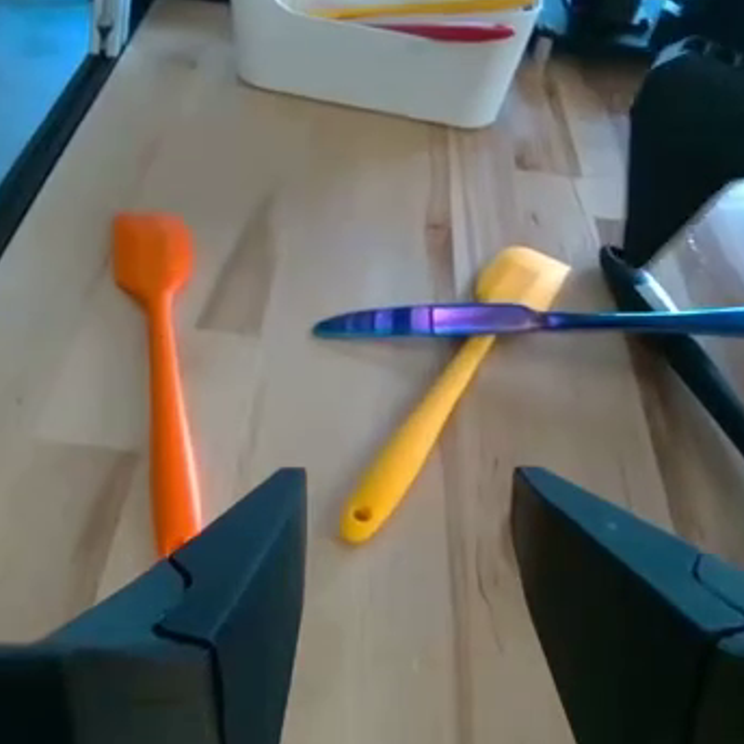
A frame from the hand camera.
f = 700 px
Q: vertical offset, wrist-cam image, gripper line to the white bin @ (342, 61)
A: down by 9 centimeters
B: up by 9 centimeters
A: B: up by 9 centimeters
Q: Does the direction the gripper faces take it within 3 centimeters of the yellow handle @ (390, 476)?
A: Yes
B: No
A: B: No
Q: Determine the axial distance between the fingertips and the orange spatula @ (150, 232).
A: 12 centimeters
B: 26 centimeters
A: B: 26 centimeters
Q: How much reach is still needed along the approach axis to get level with the blue utensil @ (466, 319)?
A: 38 centimeters
B: 23 centimeters
A: B: 23 centimeters
Q: Please estimate how far the white bin @ (342, 61) lies ahead of the gripper tips along its pointing axis.
A: 61 centimeters
B: 39 centimeters
C: 25 centimeters
D: 94 centimeters
A: B: 39 centimeters
